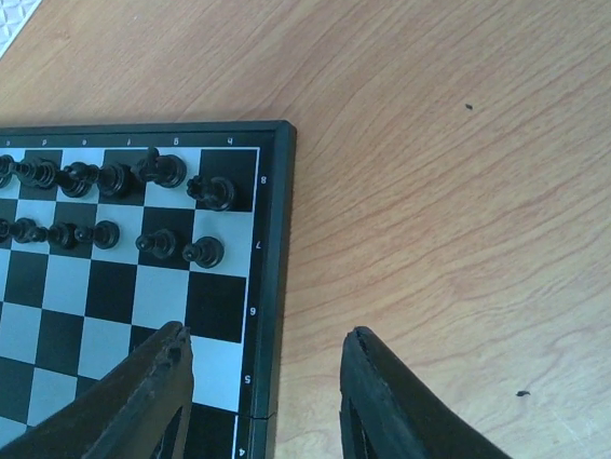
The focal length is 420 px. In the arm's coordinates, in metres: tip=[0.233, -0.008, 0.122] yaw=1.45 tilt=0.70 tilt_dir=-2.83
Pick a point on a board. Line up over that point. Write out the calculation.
Board: pixel (26, 323)
Spot straight below the gripper: (353, 298)
Offset right in the image ~ -0.188 m
Offset up in the image ~ -0.018 m
Image right, in the arm's axes = (cos(yaw), sin(yaw)) = (cos(1.45), sin(1.45)) = (0.121, 0.993)
Image up, in the arm's axes = (-sin(yaw), cos(yaw)) = (-0.993, 0.121)
Move = offset right * image right + offset up * image up = -0.188 * (0.121, 0.993) + (-0.018) * (-0.993, 0.121) = (-0.005, -0.189) m
Target = tip + move = (0.233, -0.008) + (-0.005, -0.189) = (0.228, -0.197) m
Distance to move = sqrt((-0.005)**2 + (-0.189)**2) = 0.189 m
Already lined up (within 0.02 m)? 0.189 >= 0.02, so no
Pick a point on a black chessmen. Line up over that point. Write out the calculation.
Black chessmen: pixel (206, 253)
Spot straight below the gripper: (353, 298)
Offset right in the image ~ -0.065 m
Offset up in the image ~ 0.022 m
Image right, in the arm's axes = (cos(yaw), sin(yaw)) = (cos(1.45), sin(1.45)) = (0.121, 0.993)
Image up, in the arm's axes = (-sin(yaw), cos(yaw)) = (-0.993, 0.121)
Move = offset right * image right + offset up * image up = -0.065 * (0.121, 0.993) + 0.022 * (-0.993, 0.121) = (-0.030, -0.062) m
Target = tip + move = (0.233, -0.008) + (-0.030, -0.062) = (0.203, -0.070) m
Distance to move = sqrt((-0.030)**2 + (-0.062)**2) = 0.069 m
Already lined up (within 0.02 m)? 0.069 >= 0.02, so no
